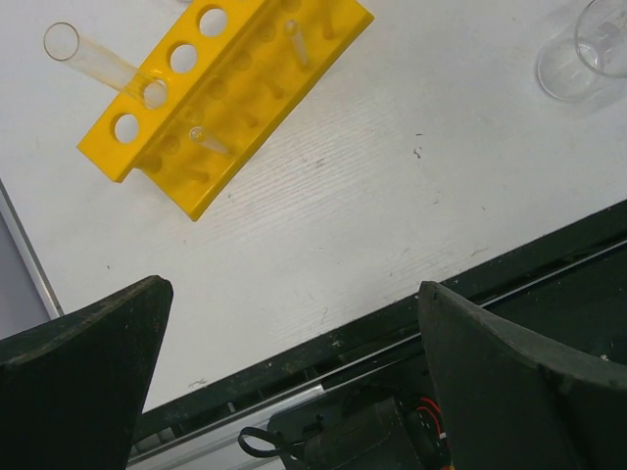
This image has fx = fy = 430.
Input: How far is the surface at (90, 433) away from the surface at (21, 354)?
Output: 1.1 inches.
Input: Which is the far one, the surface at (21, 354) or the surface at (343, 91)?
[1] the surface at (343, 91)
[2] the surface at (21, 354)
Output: [1]
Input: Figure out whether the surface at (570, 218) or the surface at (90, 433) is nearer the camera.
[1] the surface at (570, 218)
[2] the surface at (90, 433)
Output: [2]
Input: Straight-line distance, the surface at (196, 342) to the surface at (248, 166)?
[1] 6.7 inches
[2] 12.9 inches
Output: [1]
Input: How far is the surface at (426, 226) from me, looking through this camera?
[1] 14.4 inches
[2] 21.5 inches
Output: [1]
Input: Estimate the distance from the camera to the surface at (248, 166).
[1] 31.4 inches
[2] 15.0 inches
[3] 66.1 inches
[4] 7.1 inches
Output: [2]
